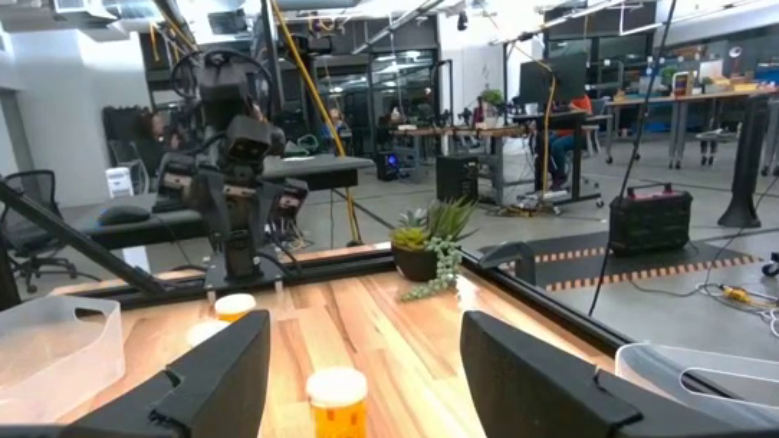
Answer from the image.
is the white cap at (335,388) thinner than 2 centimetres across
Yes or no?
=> No
